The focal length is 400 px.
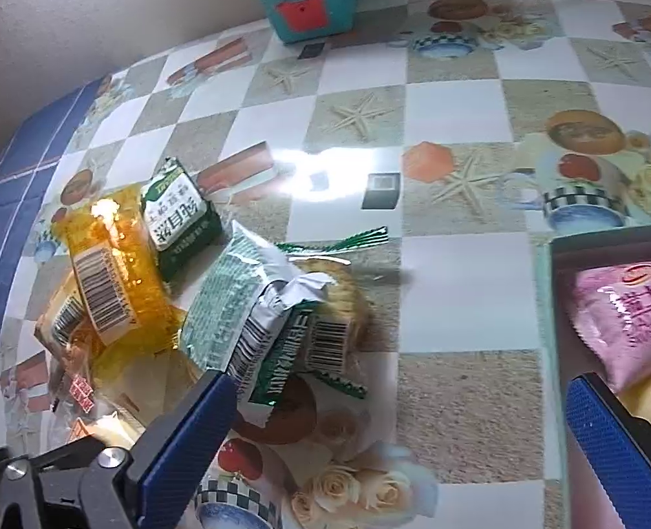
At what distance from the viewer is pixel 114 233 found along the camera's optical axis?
20.2 centimetres

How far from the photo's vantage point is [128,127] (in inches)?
13.87

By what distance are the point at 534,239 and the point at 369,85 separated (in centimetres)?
16.4

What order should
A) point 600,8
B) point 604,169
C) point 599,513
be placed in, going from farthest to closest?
1. point 600,8
2. point 604,169
3. point 599,513

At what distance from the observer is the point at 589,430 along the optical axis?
0.267 feet

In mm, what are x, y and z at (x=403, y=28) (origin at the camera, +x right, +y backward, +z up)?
(59, -292, 202)

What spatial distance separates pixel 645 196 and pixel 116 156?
0.422 meters

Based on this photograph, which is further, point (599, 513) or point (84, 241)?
point (84, 241)

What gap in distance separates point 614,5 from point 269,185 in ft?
1.142

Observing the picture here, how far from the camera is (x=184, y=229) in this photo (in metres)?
0.230

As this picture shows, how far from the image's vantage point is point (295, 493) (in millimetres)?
168

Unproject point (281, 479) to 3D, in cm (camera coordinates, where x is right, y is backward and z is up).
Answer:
(-2.5, -17.3, -10.3)

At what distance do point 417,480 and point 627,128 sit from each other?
9.55 inches

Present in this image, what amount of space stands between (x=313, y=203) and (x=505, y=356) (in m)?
0.138

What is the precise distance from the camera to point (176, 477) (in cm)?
7.7

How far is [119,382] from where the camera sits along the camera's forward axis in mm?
226

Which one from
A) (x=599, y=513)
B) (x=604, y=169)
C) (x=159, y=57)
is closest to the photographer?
(x=599, y=513)

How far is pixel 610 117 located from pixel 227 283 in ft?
0.821

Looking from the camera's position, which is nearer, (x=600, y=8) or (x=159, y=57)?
(x=600, y=8)

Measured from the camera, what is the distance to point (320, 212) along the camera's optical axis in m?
0.230

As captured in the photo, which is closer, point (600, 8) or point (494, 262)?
point (494, 262)

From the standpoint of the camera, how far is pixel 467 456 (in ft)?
0.499

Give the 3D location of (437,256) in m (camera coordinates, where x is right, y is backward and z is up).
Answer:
(0.057, -0.196, 0.004)
